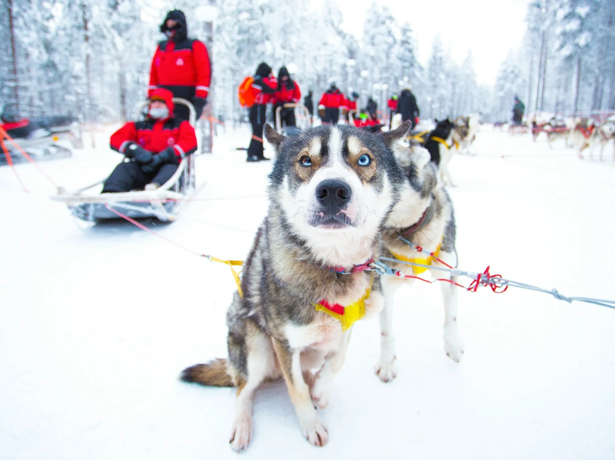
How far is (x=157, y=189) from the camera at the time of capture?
10.9ft

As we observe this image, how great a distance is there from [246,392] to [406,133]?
4.54 ft

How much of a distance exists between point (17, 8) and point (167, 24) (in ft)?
51.5

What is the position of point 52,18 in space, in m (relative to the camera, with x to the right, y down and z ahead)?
(-12.18, -10.12, 15.42)

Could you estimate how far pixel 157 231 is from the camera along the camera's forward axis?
3507 mm

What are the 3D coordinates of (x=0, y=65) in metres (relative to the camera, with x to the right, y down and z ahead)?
(-14.54, -7.82, 15.29)

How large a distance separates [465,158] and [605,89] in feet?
100

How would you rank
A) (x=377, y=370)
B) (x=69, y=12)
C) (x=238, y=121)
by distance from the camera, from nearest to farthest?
(x=377, y=370) → (x=69, y=12) → (x=238, y=121)

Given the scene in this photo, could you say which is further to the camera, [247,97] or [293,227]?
[247,97]

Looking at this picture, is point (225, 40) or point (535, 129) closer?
point (535, 129)

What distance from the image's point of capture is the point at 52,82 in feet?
68.4

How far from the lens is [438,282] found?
249cm

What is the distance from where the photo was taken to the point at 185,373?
60.0 inches

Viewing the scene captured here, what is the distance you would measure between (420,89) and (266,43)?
65.3 feet

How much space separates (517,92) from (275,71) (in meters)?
33.9

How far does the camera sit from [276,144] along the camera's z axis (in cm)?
155

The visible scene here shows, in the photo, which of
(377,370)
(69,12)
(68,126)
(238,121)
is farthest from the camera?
(238,121)

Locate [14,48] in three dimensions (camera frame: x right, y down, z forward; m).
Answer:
(-12.20, -7.59, 13.42)

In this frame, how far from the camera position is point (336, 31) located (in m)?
27.2

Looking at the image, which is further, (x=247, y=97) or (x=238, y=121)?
(x=238, y=121)

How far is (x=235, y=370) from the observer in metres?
1.43

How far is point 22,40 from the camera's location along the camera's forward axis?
1586cm

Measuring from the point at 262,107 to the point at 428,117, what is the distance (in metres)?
42.2
